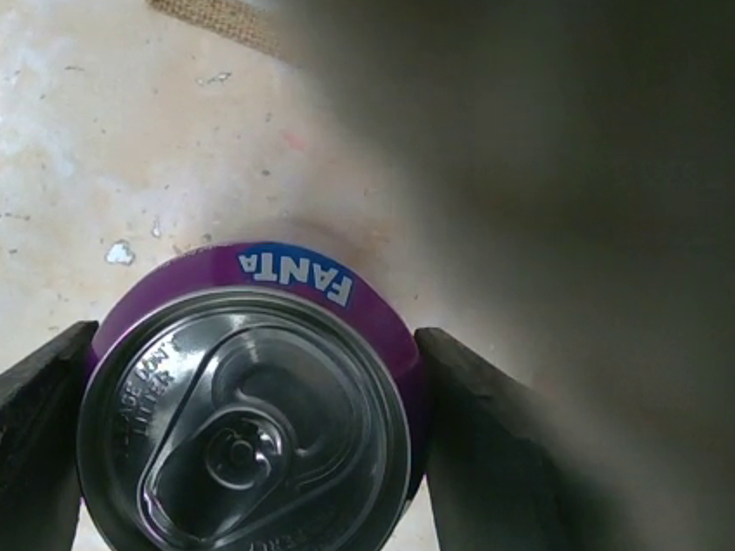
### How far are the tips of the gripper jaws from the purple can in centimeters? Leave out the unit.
4.2

